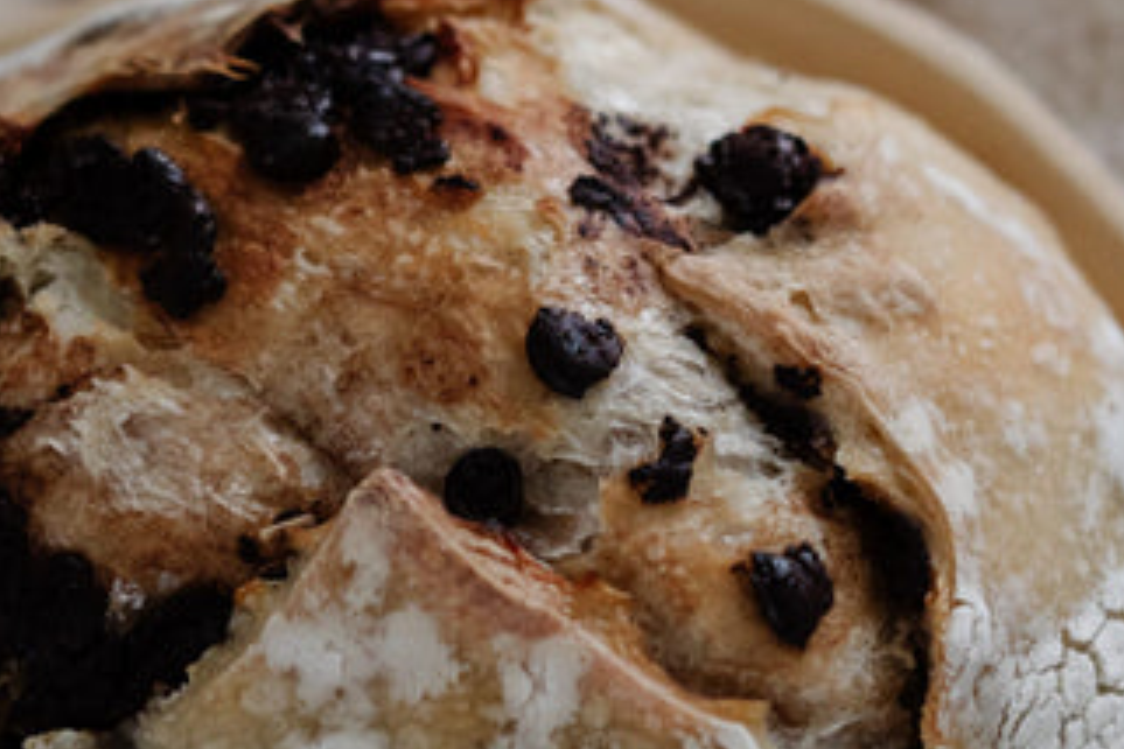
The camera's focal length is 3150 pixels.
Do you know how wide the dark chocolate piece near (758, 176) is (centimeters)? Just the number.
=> 1.7
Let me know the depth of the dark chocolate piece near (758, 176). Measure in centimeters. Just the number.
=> 43.2
